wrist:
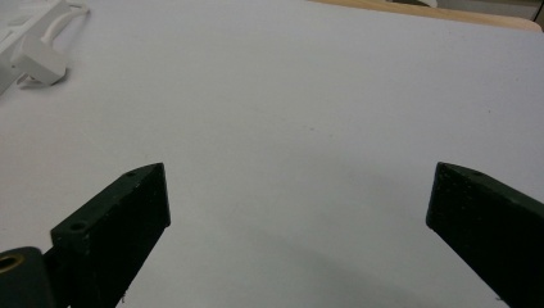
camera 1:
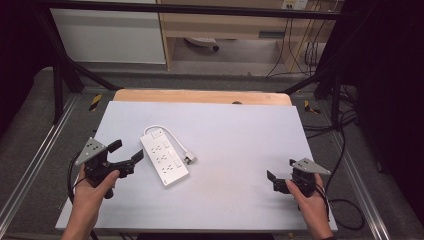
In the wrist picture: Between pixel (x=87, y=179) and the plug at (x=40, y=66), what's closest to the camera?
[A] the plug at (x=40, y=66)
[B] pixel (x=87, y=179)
[B] pixel (x=87, y=179)
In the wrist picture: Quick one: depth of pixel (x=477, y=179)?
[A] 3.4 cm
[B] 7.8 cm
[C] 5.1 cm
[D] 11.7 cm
[B] 7.8 cm
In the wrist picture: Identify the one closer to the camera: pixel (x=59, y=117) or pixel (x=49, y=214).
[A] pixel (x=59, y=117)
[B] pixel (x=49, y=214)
[B] pixel (x=49, y=214)
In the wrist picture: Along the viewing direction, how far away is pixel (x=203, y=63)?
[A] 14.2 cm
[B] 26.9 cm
[B] 26.9 cm
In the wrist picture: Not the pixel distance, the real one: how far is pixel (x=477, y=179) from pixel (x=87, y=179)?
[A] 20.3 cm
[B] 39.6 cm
[A] 20.3 cm
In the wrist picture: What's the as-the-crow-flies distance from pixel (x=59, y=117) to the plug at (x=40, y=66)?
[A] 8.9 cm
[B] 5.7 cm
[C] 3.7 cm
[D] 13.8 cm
[B] 5.7 cm
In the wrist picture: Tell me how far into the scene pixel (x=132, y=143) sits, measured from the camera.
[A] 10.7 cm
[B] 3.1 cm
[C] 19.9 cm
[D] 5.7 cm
[C] 19.9 cm
